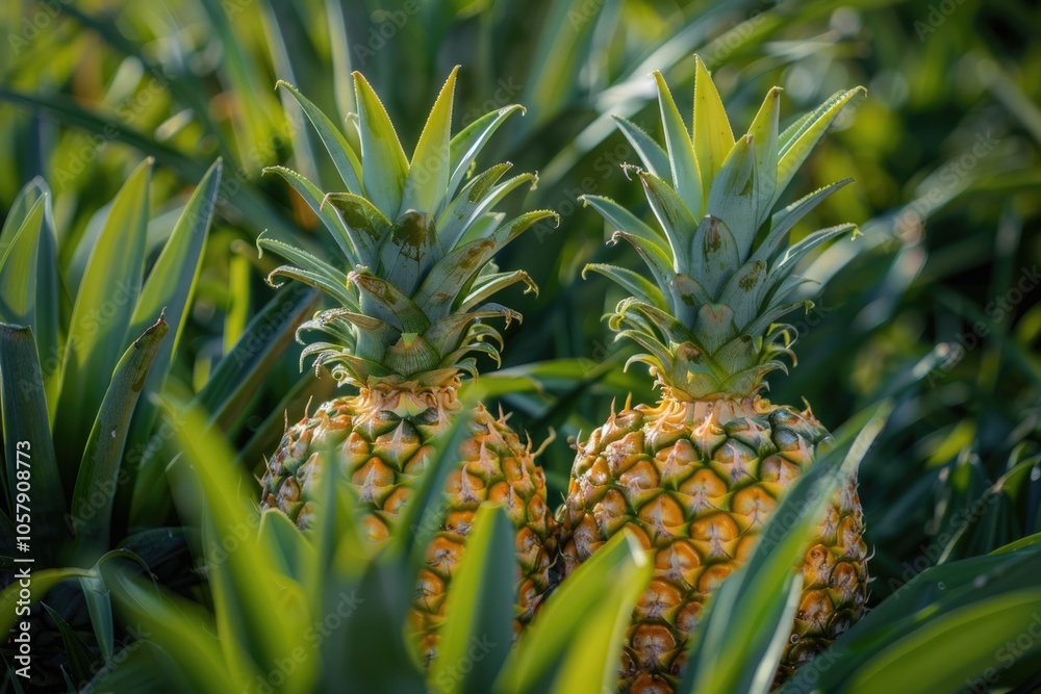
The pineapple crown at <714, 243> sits 57.5 centimetres from the camera.
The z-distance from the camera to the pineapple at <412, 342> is 56.9 centimetres.
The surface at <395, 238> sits 57.0 centimetres from the camera.
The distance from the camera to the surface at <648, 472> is 58.1 centimetres.
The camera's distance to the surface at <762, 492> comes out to 57.0 centimetres.
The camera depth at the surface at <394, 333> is 57.9 centimetres.
